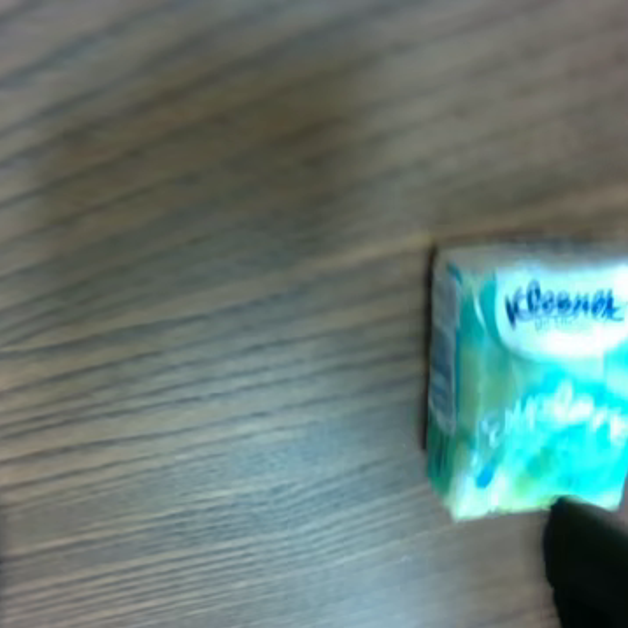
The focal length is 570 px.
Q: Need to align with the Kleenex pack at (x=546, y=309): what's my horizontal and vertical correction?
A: 0.063 m to the right; 0.015 m up
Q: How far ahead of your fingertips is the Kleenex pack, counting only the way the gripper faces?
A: 0.052 m
